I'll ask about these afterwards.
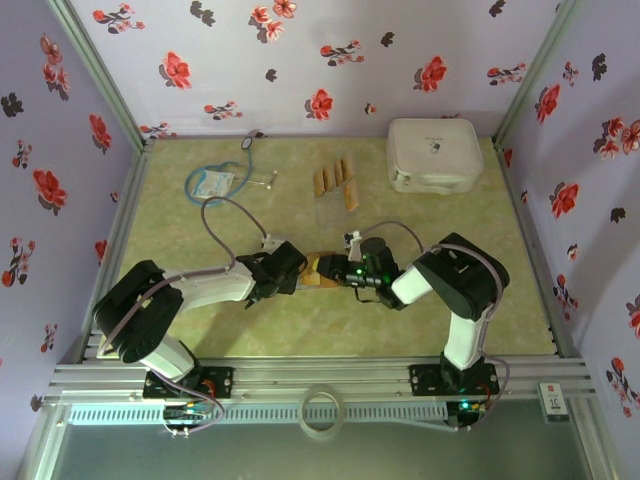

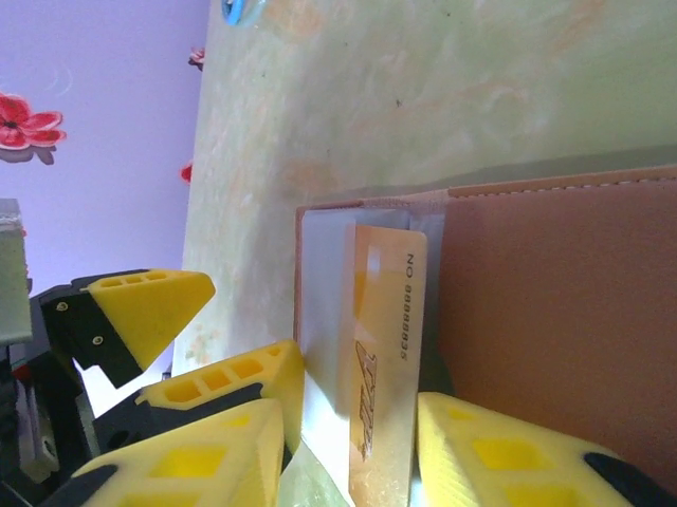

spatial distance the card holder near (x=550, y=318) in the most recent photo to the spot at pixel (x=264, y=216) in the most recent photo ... 0.203 m
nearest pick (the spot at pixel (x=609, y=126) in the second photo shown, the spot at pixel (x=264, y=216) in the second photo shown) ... The spot at pixel (x=609, y=126) in the second photo shown
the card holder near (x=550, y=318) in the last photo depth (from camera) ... 0.085 m
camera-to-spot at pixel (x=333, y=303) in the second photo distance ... 0.141 m
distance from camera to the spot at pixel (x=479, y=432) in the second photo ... 0.072 m
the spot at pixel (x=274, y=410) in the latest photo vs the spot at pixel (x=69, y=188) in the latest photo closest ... The spot at pixel (x=274, y=410) in the latest photo
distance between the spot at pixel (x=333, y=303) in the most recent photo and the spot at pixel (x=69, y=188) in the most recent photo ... 0.577 m
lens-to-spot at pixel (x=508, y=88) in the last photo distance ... 0.102 m
